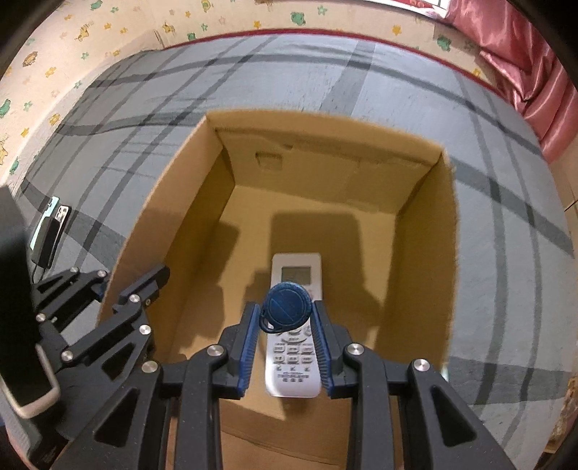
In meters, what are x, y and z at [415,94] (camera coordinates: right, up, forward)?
(0.283, 0.340, 0.332)

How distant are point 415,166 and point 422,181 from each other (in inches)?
0.83

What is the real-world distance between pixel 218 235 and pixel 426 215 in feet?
0.705

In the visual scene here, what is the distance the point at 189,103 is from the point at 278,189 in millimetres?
358

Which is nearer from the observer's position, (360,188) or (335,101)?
(360,188)

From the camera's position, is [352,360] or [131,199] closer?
[352,360]

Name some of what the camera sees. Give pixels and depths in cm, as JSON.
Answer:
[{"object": "round blue key tag", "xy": [287, 307], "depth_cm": 12.1}, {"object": "open cardboard box", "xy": [426, 231], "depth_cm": 15.4}]

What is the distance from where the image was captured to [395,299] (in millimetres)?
197

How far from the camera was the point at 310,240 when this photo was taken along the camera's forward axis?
234 millimetres

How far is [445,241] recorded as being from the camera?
11.7 cm

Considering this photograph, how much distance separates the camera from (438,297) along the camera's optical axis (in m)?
0.112

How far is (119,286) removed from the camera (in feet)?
0.419

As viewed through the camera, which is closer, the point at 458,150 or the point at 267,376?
the point at 267,376

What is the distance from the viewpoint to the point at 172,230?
0.168 m

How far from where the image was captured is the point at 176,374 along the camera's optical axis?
0.066 meters

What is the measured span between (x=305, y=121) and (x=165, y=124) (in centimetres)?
37.3

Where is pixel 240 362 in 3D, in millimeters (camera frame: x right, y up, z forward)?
(-16, -40, 72)

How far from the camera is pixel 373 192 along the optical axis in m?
0.210
